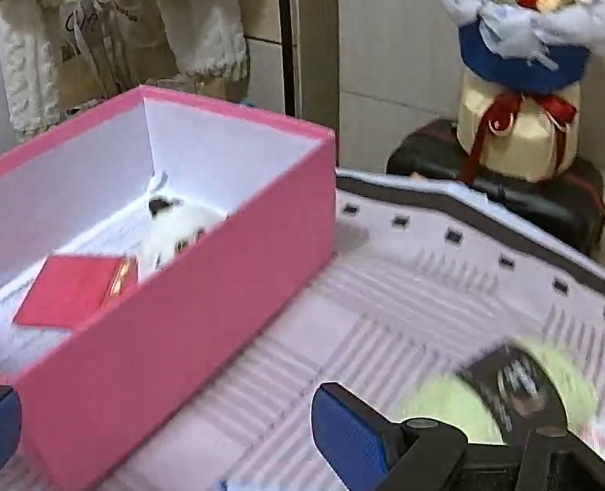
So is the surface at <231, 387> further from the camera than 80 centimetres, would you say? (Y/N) N.
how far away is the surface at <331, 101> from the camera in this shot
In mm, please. The depth is 1352 millimetres.
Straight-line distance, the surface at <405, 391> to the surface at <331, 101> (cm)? Around 106.5 centimetres, point to point.
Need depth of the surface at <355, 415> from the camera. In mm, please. Roughly 119 millimetres from the viewpoint.
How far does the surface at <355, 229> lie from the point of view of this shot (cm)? 53.6 centimetres from the camera.
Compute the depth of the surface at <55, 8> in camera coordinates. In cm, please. That's 105.2 centimetres.
